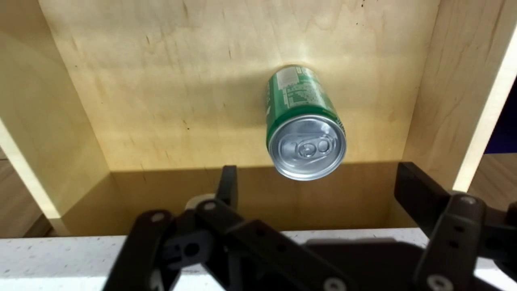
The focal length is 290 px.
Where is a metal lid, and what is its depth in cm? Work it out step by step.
Pixel: (307, 142)
Opposite edges: (274, 162), (343, 132)
Apparent span = sqrt((343 - 274)^2 + (162 - 132)^2) = 75 px
Actual span ≈ 5.2 cm
Depth = focal length * actual span / apparent span = 290 * 5.2 / 75 = 20.1 cm
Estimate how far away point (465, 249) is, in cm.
8.0
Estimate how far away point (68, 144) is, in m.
0.284
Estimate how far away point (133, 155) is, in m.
0.340
